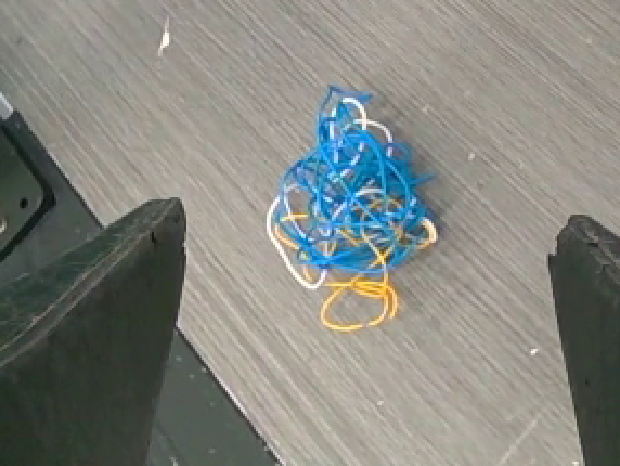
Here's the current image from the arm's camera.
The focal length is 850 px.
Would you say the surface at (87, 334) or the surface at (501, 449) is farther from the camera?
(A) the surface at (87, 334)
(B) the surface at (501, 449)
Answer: B
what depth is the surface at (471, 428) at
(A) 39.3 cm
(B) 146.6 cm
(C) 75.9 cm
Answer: A
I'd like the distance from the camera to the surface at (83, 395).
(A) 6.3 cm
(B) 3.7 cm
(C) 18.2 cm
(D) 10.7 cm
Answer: D
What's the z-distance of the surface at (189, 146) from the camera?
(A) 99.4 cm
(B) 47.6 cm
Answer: B
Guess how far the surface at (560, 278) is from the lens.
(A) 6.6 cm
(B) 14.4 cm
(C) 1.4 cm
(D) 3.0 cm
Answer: B
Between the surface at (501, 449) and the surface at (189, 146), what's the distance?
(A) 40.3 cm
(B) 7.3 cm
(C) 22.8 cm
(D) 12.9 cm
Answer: C
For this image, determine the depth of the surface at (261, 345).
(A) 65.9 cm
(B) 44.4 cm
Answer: B
